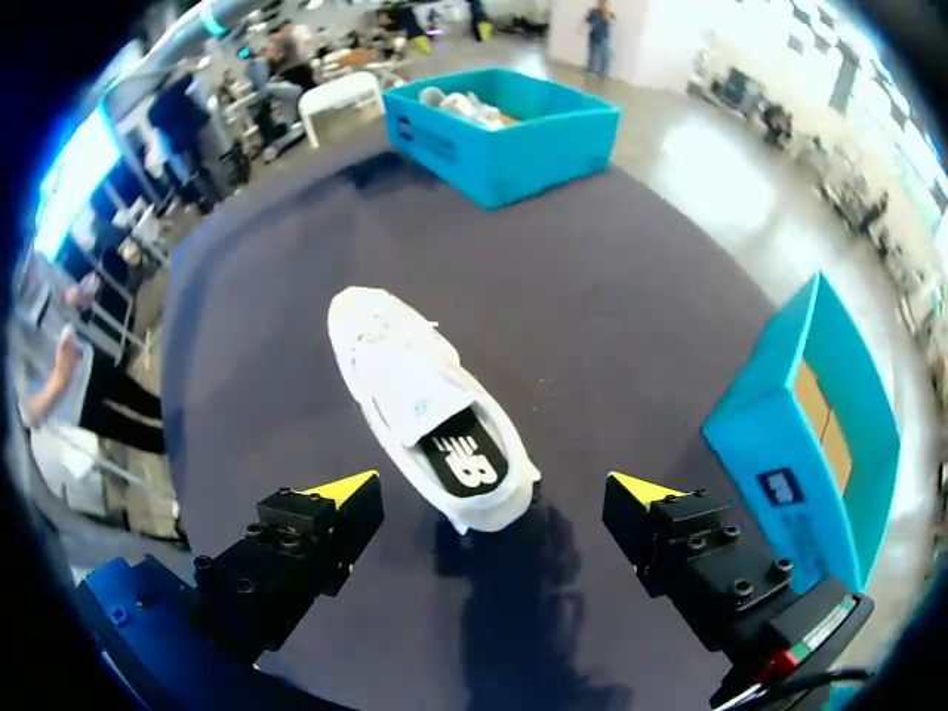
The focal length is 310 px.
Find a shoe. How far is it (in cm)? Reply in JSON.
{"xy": [416, 387], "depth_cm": 22.4}
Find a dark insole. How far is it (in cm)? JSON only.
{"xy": [467, 462], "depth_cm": 25.2}
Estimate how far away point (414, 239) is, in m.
0.410
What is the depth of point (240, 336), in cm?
34.5
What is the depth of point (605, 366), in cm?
33.4
